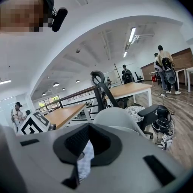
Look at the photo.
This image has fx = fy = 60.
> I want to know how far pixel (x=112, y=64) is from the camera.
About 5.146m
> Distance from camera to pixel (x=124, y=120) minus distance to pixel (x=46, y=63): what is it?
About -0.882m
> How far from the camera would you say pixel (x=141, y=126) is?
About 0.478m
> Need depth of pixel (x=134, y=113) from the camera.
About 0.741m
